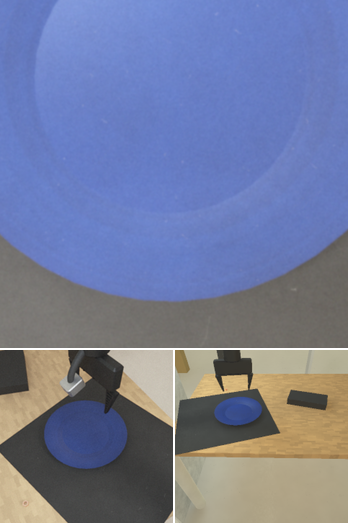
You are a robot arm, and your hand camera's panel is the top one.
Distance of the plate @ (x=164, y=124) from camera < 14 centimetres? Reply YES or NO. NO
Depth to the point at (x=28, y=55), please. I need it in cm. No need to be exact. 19 centimetres
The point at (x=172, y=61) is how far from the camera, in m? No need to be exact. 0.20 metres
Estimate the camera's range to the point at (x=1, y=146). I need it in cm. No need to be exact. 20 centimetres
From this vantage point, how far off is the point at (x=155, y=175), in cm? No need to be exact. 22 centimetres
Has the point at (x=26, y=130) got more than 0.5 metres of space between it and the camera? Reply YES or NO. NO
